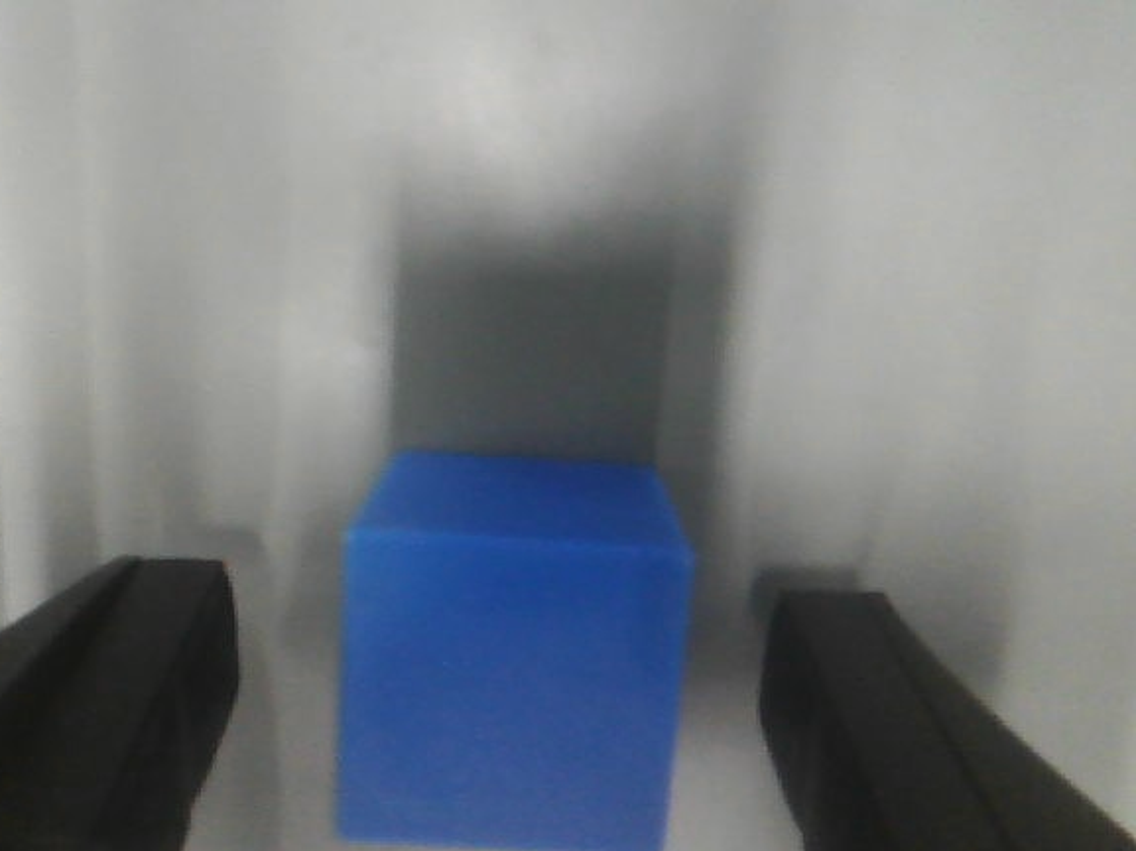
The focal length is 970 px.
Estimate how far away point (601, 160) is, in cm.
12.1
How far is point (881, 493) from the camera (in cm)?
13.1
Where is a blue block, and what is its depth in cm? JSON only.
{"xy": [516, 589], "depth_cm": 10.2}
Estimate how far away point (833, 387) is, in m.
0.127
